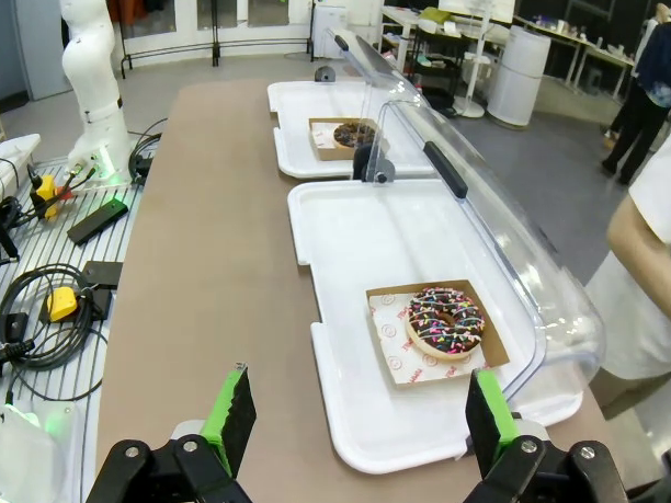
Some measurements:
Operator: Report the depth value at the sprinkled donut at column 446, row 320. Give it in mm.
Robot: 438mm or so.
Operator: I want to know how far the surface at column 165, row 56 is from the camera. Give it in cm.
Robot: 395.8cm.
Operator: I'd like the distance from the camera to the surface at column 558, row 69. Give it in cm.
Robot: 453.3cm from the camera.
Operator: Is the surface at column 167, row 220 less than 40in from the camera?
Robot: Yes.
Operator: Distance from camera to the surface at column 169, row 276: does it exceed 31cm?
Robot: Yes.
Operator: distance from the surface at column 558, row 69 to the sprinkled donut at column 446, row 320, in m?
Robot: Roughly 5.708m in a straight line.
